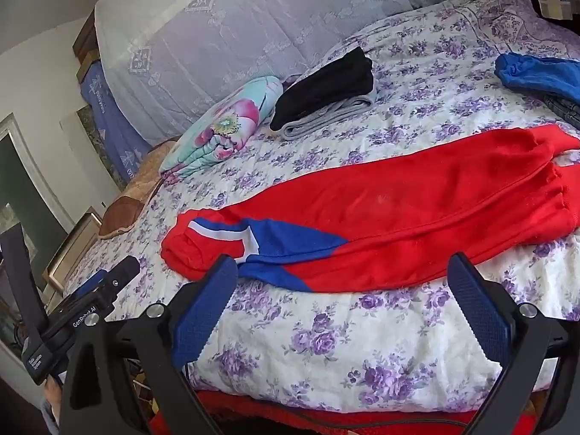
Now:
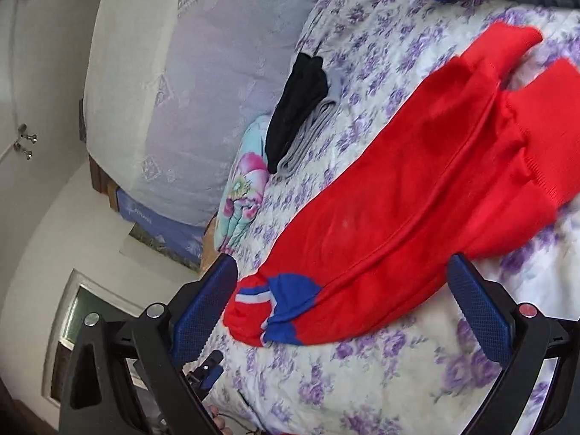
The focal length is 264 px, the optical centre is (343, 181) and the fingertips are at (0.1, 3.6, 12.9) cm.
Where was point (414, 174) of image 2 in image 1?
[473, 184]
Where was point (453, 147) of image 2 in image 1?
[511, 178]
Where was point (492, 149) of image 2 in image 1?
[544, 187]
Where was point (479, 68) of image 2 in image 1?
[544, 143]
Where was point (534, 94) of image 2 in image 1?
[572, 172]
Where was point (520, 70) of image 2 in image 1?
[558, 157]
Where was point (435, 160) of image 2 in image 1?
[491, 180]
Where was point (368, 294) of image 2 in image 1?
[409, 256]
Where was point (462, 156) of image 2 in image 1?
[518, 185]
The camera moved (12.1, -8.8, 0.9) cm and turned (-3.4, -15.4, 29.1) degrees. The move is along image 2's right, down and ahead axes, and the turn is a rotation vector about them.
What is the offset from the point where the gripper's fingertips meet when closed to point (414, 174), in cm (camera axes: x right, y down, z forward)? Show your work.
Same point in image 1: (473, 184)
Lens distortion: too large to triangulate
Depth ≈ 20.1 cm
Right of the camera ≈ 5.6 cm
Down from the camera ≈ -0.6 cm
Offset = (right, down, depth) − fingertips = (5.6, -0.6, 20.1) − (0.1, 3.6, 12.9) = (5.5, -4.2, 7.2) cm
Between the fingers? no
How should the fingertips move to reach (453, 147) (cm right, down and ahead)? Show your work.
Same point in image 1: (511, 178)
Lens distortion: too large to triangulate
Depth ≈ 16.4 cm
Right of the camera ≈ 7.3 cm
Down from the camera ≈ -2.3 cm
Offset = (right, down, depth) − fingertips = (7.3, -2.3, 16.4) − (0.1, 3.6, 12.9) = (7.2, -5.9, 3.5) cm
Between the fingers? no
